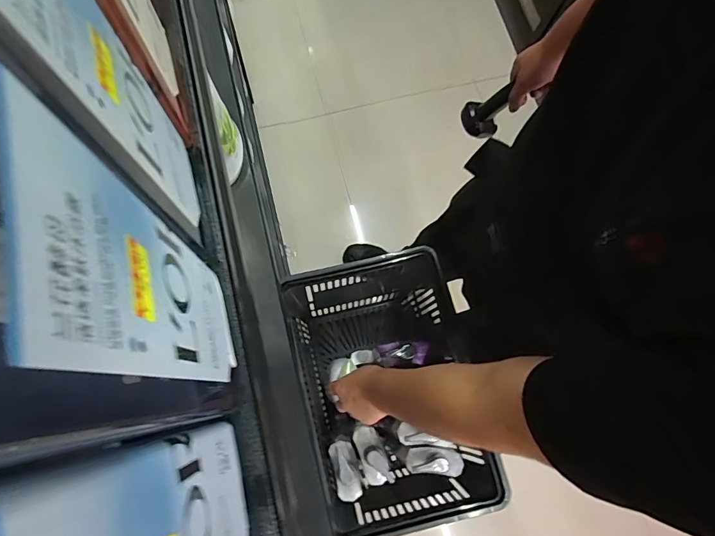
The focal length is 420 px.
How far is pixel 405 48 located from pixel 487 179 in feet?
4.95

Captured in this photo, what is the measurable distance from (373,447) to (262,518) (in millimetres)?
629

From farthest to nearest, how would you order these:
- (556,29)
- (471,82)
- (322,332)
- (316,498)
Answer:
(471,82) → (322,332) → (556,29) → (316,498)

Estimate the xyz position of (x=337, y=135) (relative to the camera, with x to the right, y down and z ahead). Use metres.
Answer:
(-0.083, -0.539, 1.731)

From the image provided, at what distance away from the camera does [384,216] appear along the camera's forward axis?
184.7 cm

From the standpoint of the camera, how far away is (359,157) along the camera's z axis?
1.78m

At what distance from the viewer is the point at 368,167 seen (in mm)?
1805

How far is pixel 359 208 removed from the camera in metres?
1.83

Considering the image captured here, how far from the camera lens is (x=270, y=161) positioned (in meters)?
1.67

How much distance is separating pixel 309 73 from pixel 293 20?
0.695 feet

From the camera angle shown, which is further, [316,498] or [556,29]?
[556,29]

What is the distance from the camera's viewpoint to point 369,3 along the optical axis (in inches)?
73.98

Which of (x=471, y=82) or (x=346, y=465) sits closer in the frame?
(x=346, y=465)

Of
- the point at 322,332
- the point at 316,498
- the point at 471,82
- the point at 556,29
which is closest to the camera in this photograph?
the point at 316,498

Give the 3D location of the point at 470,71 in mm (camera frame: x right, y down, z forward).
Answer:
(452, -791, 1760)

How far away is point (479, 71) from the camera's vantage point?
1.75 meters

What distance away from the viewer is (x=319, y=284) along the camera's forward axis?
2.758 feet

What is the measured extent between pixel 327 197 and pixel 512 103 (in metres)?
1.11

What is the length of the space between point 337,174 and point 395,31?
68.7 centimetres

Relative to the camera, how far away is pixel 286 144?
1663 millimetres

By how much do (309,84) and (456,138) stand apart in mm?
679

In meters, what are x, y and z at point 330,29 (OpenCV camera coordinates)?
(-0.119, -1.034, 1.849)

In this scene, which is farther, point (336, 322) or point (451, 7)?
point (451, 7)
